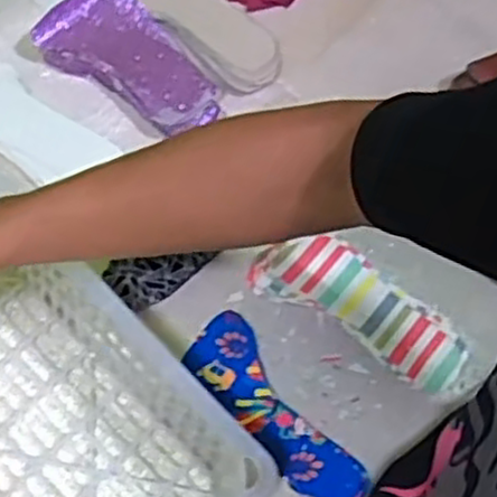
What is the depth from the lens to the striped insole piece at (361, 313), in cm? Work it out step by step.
Edges: (263, 252), (465, 375)
True size across the view ≈ 19.6 cm
Size in pixels = √((465 - 263)² + (375 - 252)²) = 237 px
Focal length ≈ 820 px
Depth = focal length · true size / size in pixels = 820 · 19.6 / 237 = 67.8 cm
